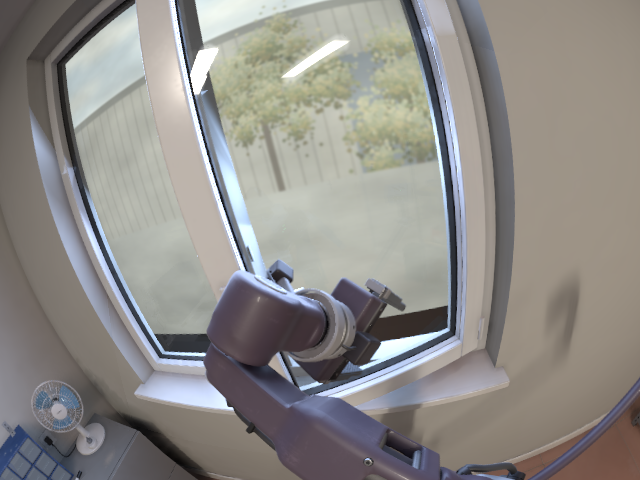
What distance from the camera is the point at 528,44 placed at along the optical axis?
31.9cm

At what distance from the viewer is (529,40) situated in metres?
0.315

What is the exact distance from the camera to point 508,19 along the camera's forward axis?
30.7 cm

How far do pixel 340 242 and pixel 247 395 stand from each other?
2274 mm

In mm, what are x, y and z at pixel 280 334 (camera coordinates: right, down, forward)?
(-27, 65, 180)

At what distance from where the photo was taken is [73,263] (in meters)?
0.659

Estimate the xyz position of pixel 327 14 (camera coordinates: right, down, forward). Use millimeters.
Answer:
(60, -1814, 1684)

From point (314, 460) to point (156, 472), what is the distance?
1425 millimetres

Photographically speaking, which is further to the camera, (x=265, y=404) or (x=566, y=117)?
(x=566, y=117)

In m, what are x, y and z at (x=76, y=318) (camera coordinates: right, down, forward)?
(-0.980, 0.316, 0.763)

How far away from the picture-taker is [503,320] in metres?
0.555

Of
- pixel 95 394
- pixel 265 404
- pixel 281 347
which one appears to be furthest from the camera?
pixel 95 394

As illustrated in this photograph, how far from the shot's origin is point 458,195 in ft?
1.684

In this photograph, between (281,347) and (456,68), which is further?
(456,68)

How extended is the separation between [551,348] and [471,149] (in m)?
0.646

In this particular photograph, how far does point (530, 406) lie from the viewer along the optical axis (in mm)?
678

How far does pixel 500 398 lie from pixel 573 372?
33.1 centimetres

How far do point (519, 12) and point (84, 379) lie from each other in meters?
2.122

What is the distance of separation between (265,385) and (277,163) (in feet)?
7.226

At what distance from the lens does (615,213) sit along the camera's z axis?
0.401m

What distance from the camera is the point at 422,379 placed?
66.7cm

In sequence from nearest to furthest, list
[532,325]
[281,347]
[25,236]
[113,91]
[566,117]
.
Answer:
[281,347], [566,117], [532,325], [25,236], [113,91]
